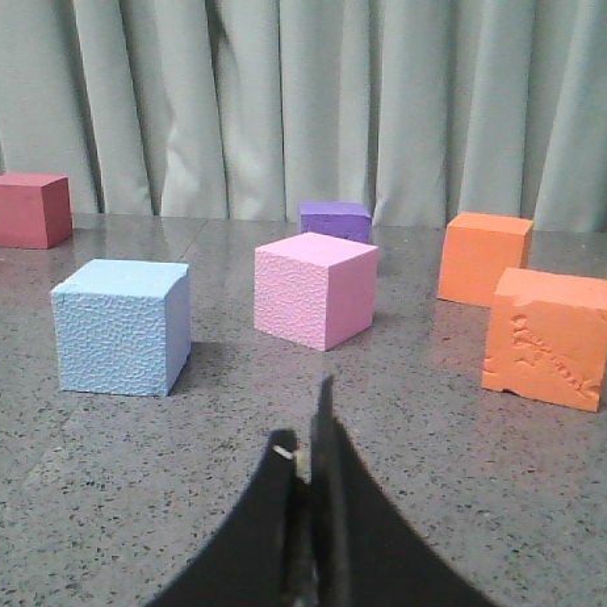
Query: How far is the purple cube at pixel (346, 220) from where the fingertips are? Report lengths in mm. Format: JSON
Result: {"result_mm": 441}
